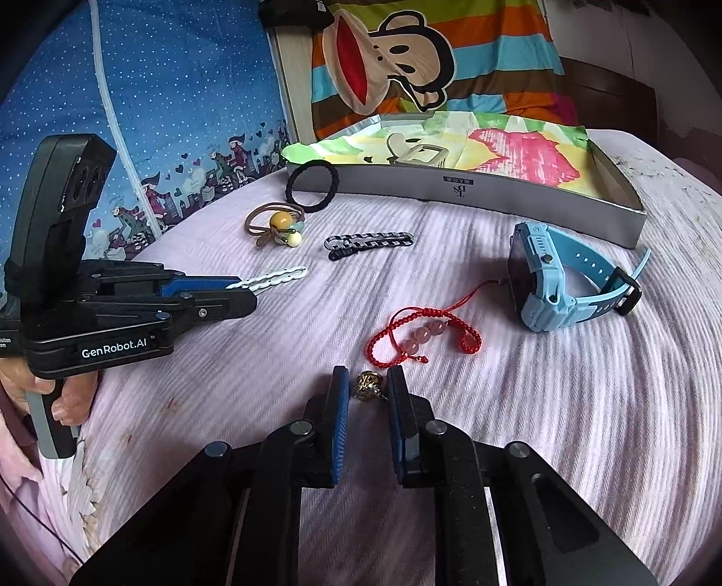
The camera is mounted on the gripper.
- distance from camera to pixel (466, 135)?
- The camera is 0.326 metres from pixel (466, 135).
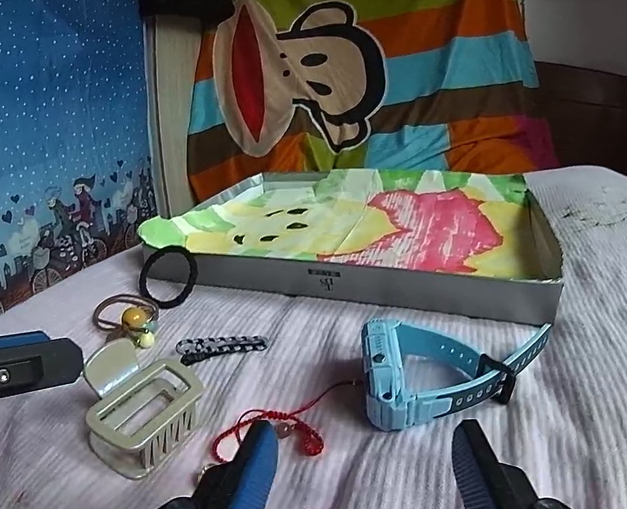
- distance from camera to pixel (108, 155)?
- The camera is 1.055 metres from pixel (108, 155).
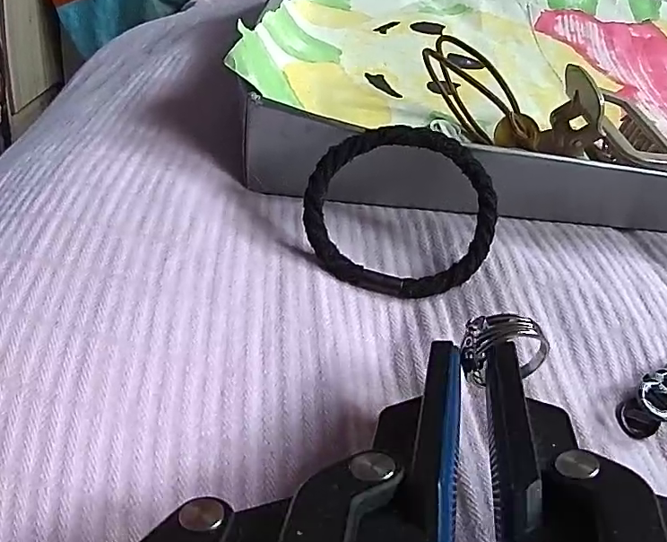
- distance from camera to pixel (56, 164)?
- The camera is 0.170 metres from pixel (56, 164).
